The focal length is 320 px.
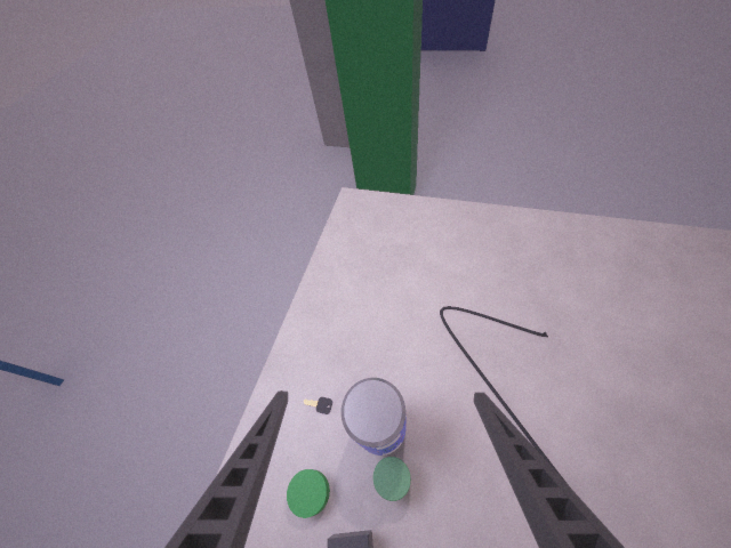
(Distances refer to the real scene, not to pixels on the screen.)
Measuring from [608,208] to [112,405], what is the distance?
267.0cm

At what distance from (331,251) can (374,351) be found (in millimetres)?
206

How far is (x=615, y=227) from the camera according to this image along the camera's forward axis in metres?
0.55

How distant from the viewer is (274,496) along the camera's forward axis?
393mm

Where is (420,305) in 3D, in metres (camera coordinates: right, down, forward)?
(0.089, 0.050, 0.512)

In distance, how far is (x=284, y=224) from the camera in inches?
76.61

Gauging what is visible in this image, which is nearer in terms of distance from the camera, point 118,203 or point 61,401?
point 61,401

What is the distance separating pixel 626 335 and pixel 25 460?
2141 mm

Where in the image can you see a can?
[375,416]

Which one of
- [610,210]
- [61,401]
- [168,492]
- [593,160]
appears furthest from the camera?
[593,160]

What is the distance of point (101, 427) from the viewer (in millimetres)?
1398

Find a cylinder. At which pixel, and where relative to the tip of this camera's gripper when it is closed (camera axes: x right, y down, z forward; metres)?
(392,478), offset (0.023, 0.175, 0.214)

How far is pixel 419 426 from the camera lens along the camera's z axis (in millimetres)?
418

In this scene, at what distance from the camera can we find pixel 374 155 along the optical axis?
1658 mm

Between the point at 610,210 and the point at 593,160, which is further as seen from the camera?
the point at 593,160

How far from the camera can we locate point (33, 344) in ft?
5.47

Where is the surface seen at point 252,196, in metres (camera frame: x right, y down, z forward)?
(-0.743, -0.509, 2.112)

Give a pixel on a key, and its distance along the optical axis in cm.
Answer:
[321, 404], 44.2 cm

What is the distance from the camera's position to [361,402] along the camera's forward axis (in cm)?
32.5

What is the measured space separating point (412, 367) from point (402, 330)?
0.06 metres
